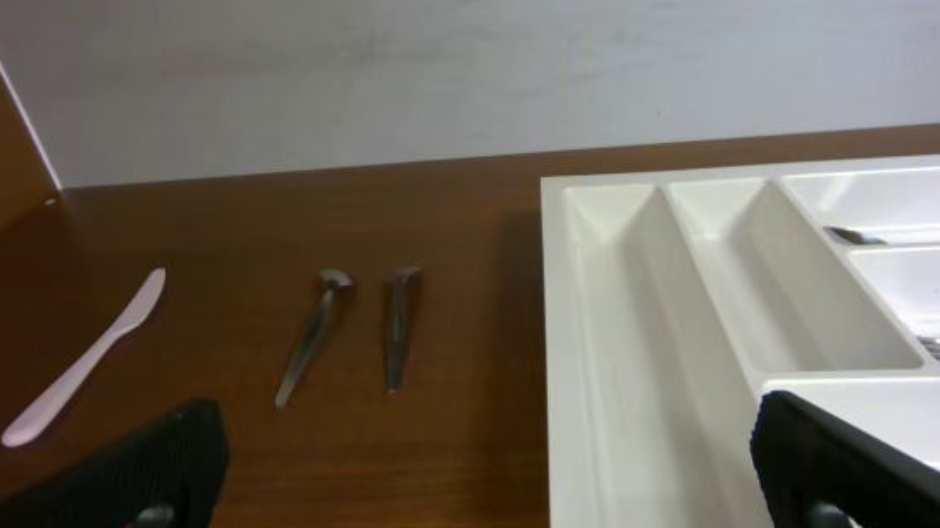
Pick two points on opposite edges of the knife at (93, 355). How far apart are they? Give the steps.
Actual span ≈ 15.7 cm
Edge pixels: (9, 446), (164, 280)
Span in pixels = √((164 − 9)² + (446 − 280)²) = 227 px
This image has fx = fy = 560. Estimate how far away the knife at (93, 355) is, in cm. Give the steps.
Depth = focal length × actual span ÷ span in pixels = 560 × 15.7 ÷ 227 = 38.7 cm
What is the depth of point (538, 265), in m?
0.429
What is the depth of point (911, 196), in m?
0.422
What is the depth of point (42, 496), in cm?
6.2
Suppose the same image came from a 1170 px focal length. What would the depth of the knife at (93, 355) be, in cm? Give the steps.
Depth = focal length × actual span ÷ span in pixels = 1170 × 15.7 ÷ 227 = 80.9 cm
